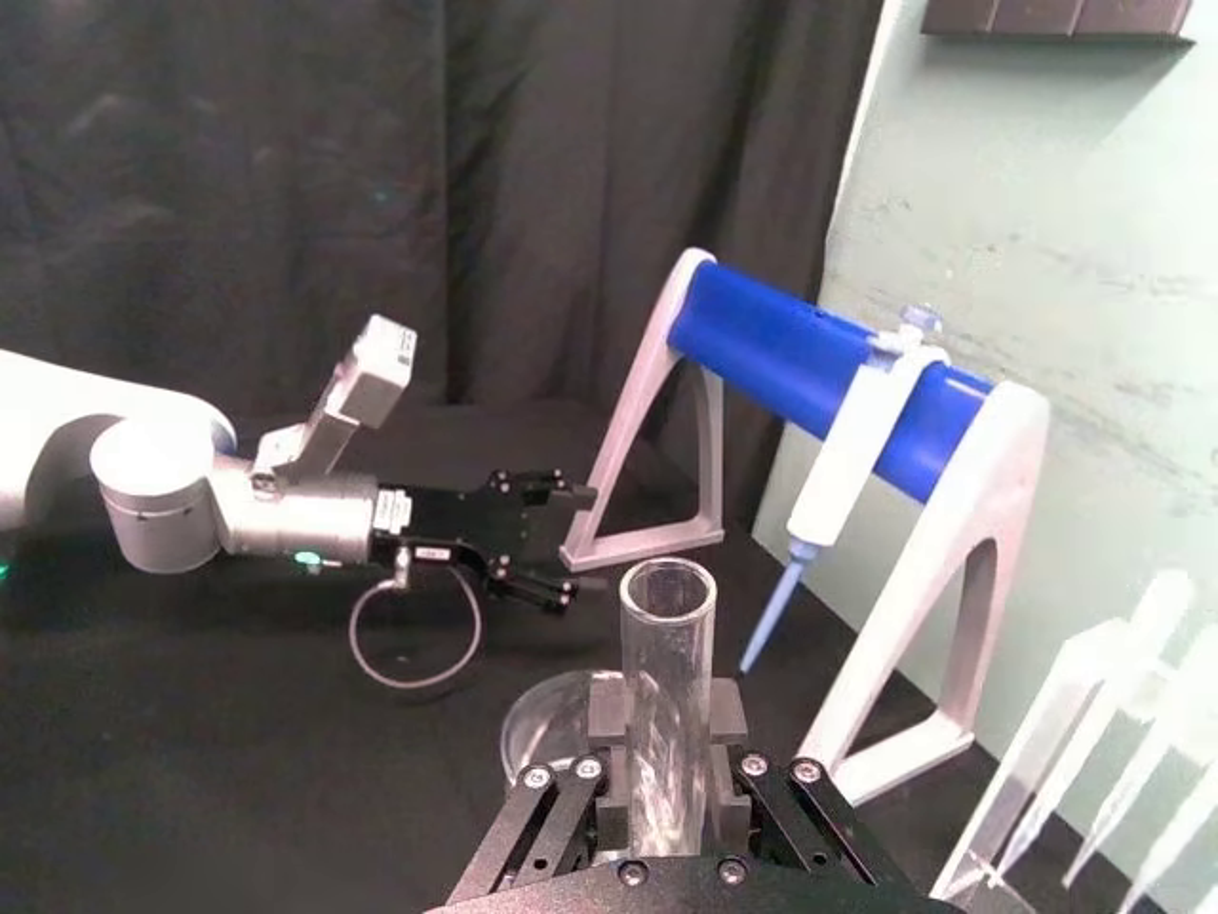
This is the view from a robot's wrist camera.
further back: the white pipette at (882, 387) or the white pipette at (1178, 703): white pipette at (882, 387)
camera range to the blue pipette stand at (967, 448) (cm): 37
